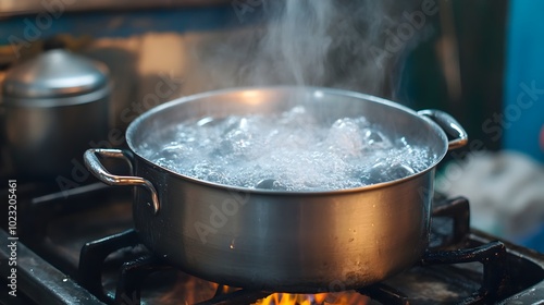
the spot at [64, 63] z-depth - 1138 mm
depth to the boiling water near [285, 153] - 974 mm
the stainless steel pot near [284, 218] depth value - 807 mm
sensor-to-pot handle near [118, 179] distance - 846 mm
the spot at [335, 248] depth value - 824 mm
